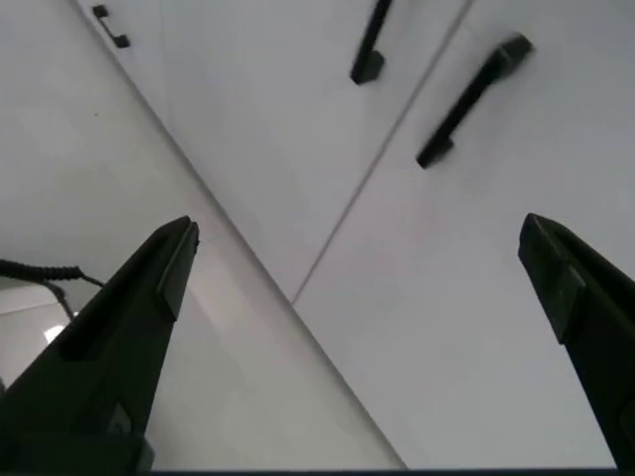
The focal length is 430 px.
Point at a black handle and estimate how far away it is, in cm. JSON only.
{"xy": [507, 58], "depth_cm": 22.1}
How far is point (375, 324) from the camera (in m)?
0.54
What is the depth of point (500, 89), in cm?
25.3
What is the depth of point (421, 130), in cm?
32.0
